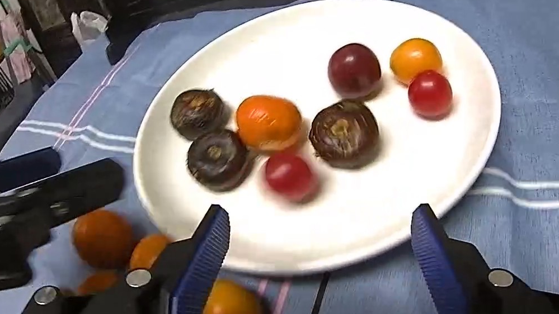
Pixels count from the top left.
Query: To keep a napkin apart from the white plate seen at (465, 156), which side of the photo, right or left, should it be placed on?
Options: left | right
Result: left
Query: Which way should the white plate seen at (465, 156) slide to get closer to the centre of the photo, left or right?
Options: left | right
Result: left
